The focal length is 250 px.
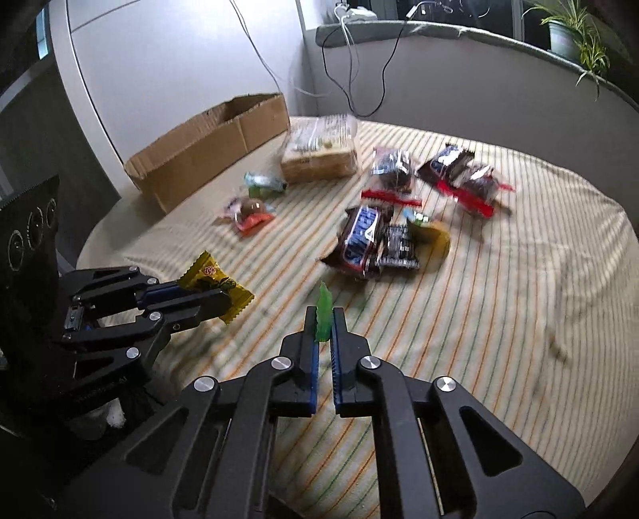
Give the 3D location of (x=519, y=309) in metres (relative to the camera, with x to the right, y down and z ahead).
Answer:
(0.137, 0.039, 0.126)

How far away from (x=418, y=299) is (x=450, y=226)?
7.8cm

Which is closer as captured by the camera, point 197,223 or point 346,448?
point 346,448

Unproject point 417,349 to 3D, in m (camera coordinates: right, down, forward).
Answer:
(0.056, 0.057, 0.129)

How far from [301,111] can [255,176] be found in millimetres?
576

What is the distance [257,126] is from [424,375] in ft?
1.179

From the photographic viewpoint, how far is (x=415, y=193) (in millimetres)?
219

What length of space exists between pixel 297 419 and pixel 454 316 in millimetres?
113

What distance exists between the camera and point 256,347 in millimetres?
146

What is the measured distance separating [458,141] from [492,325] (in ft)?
0.872

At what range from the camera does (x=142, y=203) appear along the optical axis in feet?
1.027

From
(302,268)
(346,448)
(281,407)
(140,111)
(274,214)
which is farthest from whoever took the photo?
(140,111)

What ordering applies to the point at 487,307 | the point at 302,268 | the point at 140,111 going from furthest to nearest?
the point at 140,111 > the point at 302,268 > the point at 487,307

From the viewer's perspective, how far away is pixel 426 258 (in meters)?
0.170

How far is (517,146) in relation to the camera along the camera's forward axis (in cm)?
44.6

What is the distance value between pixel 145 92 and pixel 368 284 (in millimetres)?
522

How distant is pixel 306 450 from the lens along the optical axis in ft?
0.326

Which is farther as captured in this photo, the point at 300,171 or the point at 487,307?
the point at 300,171

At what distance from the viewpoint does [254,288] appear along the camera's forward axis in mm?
177

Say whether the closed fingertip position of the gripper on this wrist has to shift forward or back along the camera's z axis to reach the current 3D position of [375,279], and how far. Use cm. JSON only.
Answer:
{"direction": "forward", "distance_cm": 3.7}

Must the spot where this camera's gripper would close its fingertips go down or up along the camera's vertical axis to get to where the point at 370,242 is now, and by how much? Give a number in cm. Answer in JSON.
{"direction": "up", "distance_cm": 4.3}

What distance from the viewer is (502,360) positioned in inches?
4.28

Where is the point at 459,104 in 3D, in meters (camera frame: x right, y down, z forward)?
(0.355, -0.381, 0.477)

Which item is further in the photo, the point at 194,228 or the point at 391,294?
the point at 194,228

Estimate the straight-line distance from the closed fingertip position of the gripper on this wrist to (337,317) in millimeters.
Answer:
23

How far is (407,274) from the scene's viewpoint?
0.165m

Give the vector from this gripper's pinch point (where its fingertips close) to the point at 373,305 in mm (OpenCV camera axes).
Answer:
(32, -2, 25)
